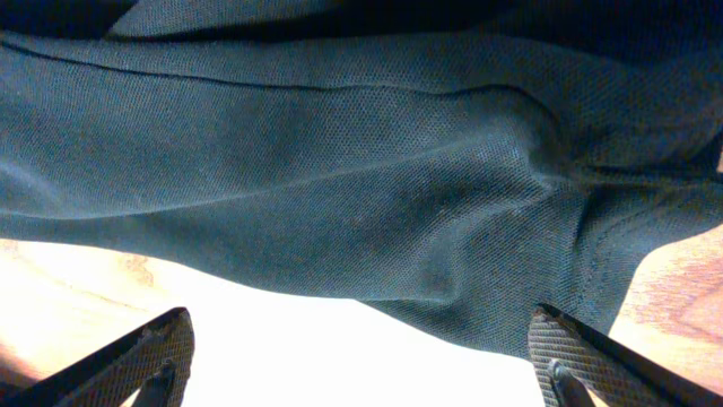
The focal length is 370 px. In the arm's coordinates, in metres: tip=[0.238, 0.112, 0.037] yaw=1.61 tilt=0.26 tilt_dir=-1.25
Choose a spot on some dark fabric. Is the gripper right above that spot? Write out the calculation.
Dark fabric: pixel (445, 170)
Spot straight below the gripper: (389, 242)
Error right in the image ≈ 0.017 m
Error up in the image ≈ 0.029 m
Image right, in the arm's axes = (cos(yaw), sin(yaw)) = (cos(1.61), sin(1.61)) = (-0.039, 0.999)
Image up, in the arm's axes = (-sin(yaw), cos(yaw)) = (-0.999, -0.039)
Move = error right × image right + error up × image up = 0.017 × (-0.039, 0.999) + 0.029 × (-0.999, -0.039) = (-0.030, 0.016) m
New position = tip + move = (0.238, 0.112) + (-0.030, 0.016) = (0.208, 0.128) m
Length of the move = √((-0.030)² + 0.016²) = 0.034 m
Lined up (within 0.02 m)? 0.034 ≥ 0.02, so no
